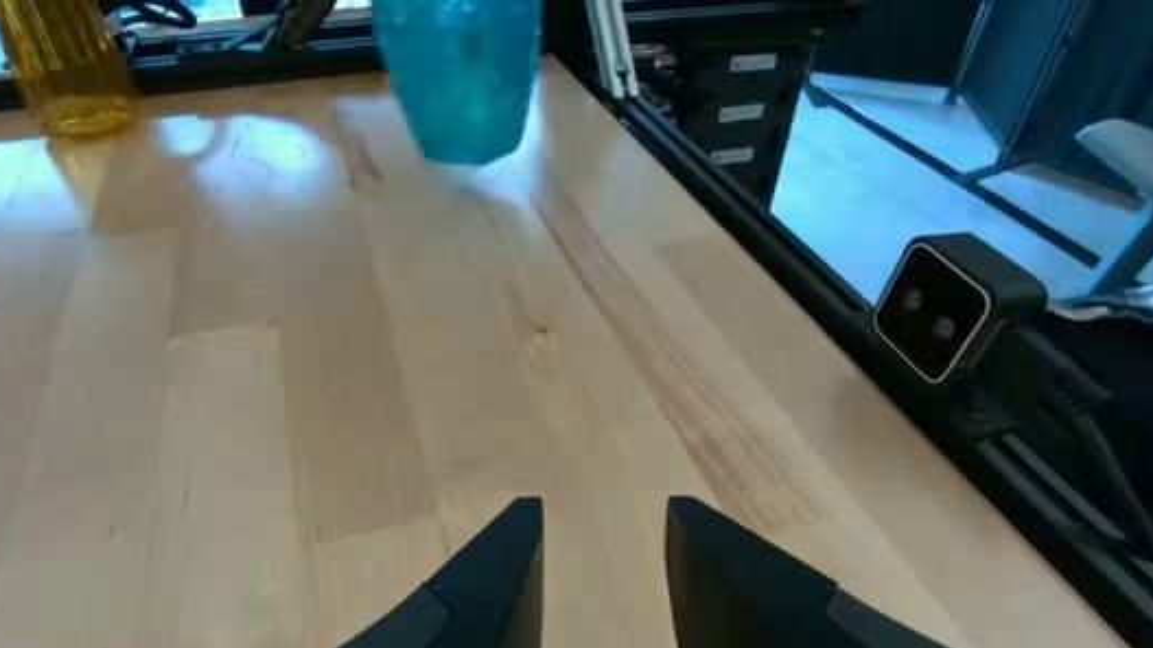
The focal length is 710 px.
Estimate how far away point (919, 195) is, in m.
2.076
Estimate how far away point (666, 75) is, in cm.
61.3
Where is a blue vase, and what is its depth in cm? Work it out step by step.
Location: (458, 44)
Edges: (392, 82), (532, 82)
Span in the image = 532 - 392 = 140 px
True span ≈ 7.4 cm
Distance from the camera = focal length × true span / span in the image = 710 × 7.4 / 140 = 37.5 cm
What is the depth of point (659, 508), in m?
0.246
